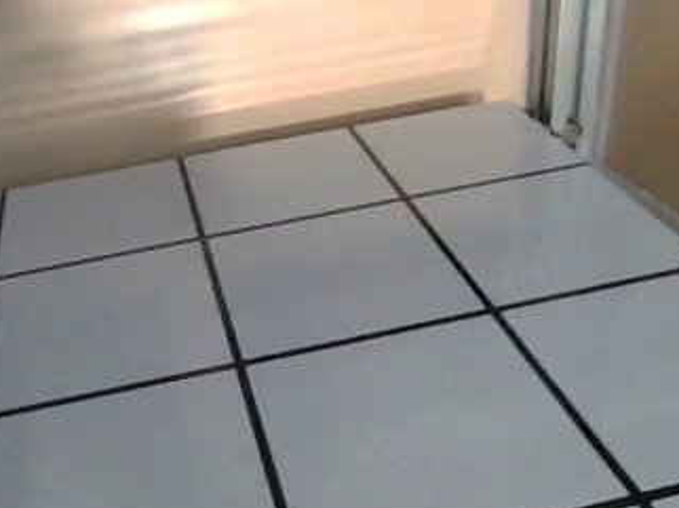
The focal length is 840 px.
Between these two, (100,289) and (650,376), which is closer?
(650,376)

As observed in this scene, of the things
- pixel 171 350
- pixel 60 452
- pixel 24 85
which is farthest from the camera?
pixel 24 85

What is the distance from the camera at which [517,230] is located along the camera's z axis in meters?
0.380

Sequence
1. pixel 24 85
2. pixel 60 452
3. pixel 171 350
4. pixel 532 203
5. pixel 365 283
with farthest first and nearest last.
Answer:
1. pixel 24 85
2. pixel 532 203
3. pixel 365 283
4. pixel 171 350
5. pixel 60 452

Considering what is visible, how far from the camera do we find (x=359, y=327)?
1.061ft

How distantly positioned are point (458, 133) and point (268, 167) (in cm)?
10.8

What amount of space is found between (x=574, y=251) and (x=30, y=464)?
0.766 feet

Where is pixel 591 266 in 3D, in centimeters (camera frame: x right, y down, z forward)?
(10.2, 0.6, 35.1)

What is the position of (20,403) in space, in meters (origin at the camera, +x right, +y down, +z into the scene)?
(-0.117, 0.055, 0.294)

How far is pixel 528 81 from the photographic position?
547 mm

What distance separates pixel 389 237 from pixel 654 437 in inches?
5.98

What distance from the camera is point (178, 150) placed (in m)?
0.502

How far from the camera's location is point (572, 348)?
30.7 centimetres

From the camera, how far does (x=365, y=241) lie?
38.0cm

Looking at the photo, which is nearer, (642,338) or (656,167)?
(642,338)

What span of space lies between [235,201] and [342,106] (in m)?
0.131

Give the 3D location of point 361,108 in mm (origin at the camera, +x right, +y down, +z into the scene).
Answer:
(13, -90, 526)

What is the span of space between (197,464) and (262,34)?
296 millimetres

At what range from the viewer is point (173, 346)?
0.320 meters

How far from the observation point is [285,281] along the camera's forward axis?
1.163 ft

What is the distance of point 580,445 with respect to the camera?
10.44 inches

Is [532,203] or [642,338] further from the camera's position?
[532,203]

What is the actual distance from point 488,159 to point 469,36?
0.384 feet
